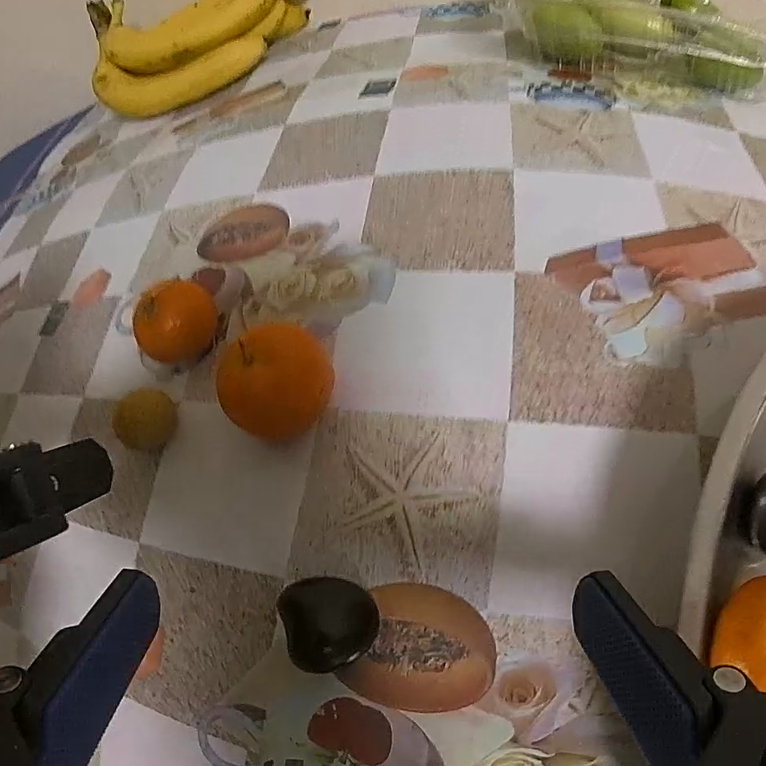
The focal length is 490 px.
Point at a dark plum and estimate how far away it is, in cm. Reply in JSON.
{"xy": [327, 623], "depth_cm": 12.9}
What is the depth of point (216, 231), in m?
0.24
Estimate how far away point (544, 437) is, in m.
0.15
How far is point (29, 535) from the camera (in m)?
0.09
